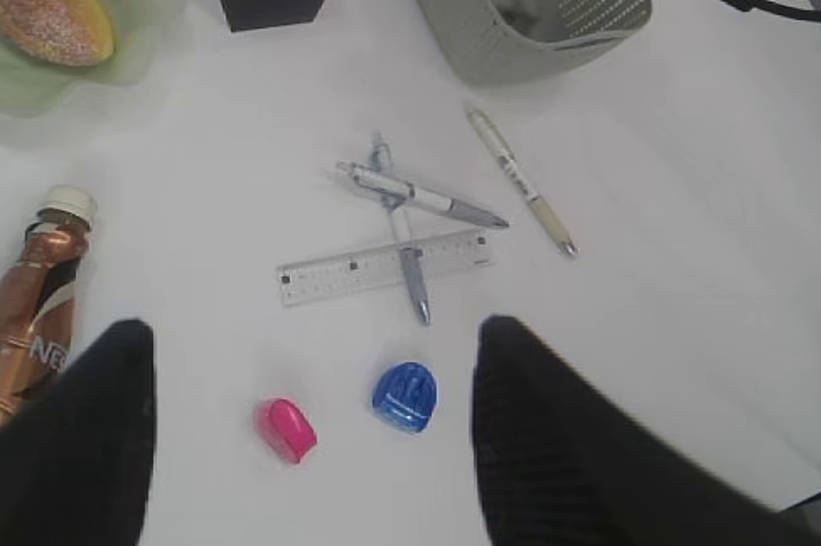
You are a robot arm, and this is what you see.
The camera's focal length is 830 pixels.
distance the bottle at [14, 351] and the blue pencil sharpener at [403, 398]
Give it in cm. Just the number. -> 24.6
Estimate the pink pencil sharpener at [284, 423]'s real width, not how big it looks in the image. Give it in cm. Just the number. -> 3.9
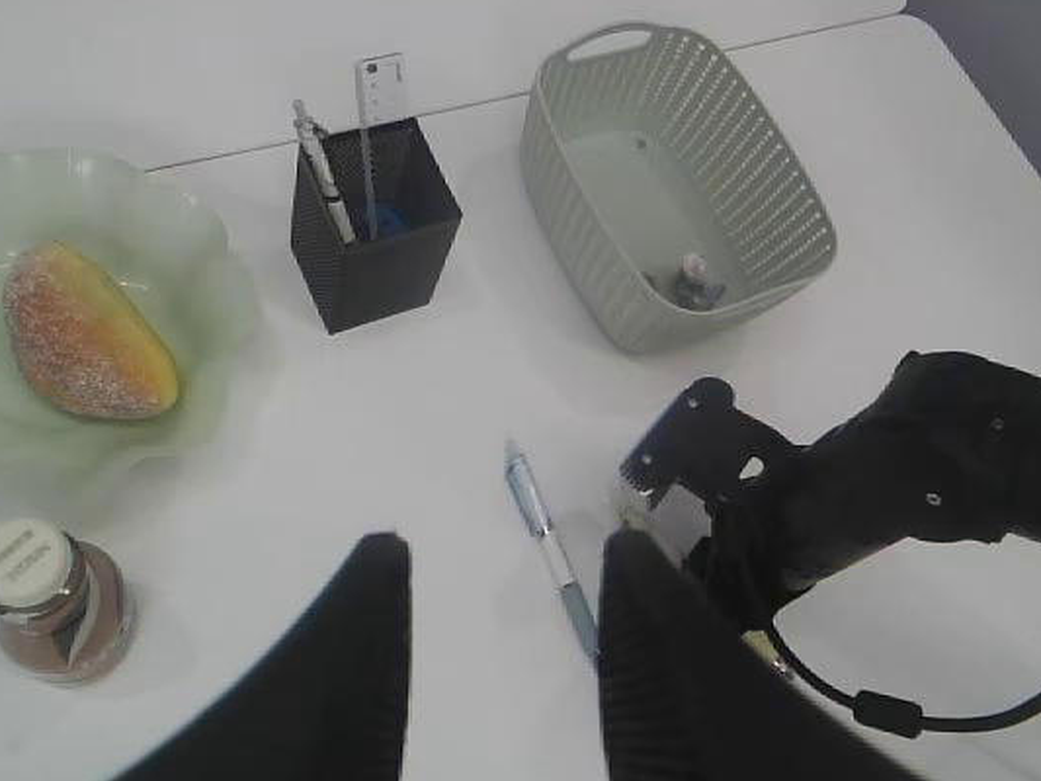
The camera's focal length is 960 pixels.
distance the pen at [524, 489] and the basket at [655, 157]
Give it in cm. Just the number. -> 30.1
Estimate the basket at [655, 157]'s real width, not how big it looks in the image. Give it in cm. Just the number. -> 17.6
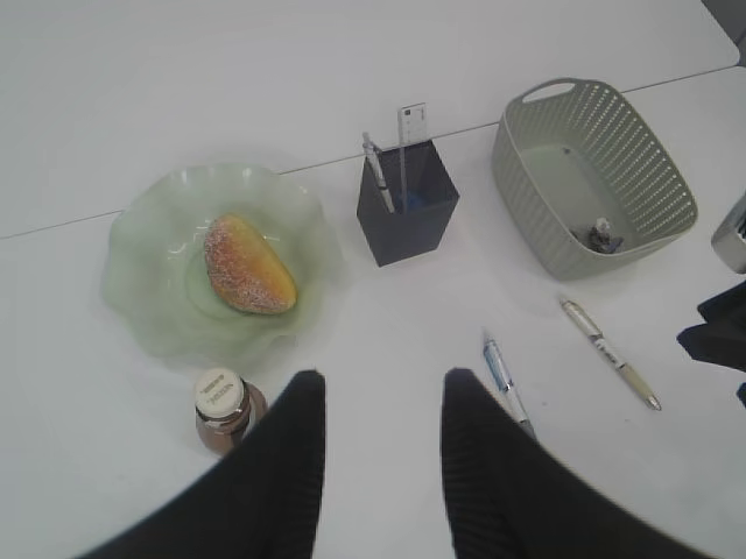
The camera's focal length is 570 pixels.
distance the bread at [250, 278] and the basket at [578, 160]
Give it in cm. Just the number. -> 44.4
